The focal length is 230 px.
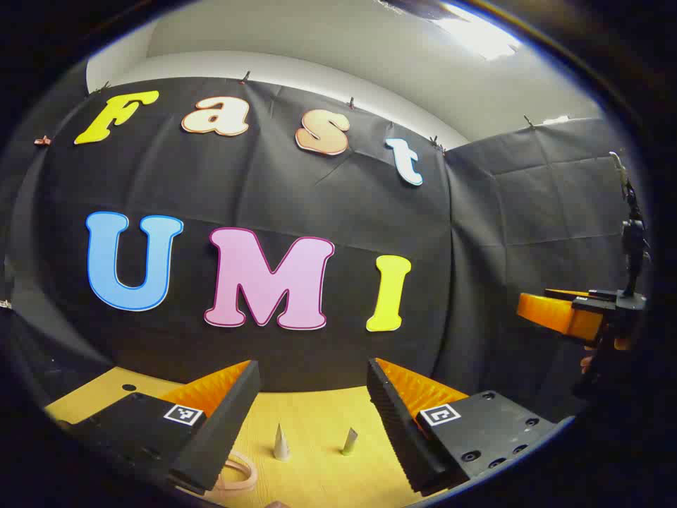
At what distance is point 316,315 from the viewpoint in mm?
647

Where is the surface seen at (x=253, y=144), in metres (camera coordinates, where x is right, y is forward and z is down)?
(-0.253, 0.591, -0.386)

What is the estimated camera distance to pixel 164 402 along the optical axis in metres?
0.056

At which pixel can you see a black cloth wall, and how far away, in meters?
(287,204), 0.631 meters

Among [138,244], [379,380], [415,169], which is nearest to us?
[379,380]

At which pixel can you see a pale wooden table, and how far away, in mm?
(315, 416), 535 mm

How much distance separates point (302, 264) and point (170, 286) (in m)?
0.384

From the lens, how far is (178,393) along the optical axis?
73 mm

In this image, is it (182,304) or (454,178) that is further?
(454,178)

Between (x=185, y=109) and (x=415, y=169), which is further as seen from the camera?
(x=415, y=169)

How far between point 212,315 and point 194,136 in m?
0.622

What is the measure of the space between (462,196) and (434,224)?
22.2 cm

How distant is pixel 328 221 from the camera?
68.2 centimetres

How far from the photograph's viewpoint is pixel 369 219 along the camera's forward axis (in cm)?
74.2

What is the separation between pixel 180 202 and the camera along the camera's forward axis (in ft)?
1.645

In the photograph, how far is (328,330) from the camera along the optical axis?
2.189ft

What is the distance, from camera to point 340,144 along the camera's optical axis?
2.394 ft

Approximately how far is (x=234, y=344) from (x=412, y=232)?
2.405 ft

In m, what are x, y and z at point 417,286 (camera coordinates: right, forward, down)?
(0.291, 0.801, 0.132)
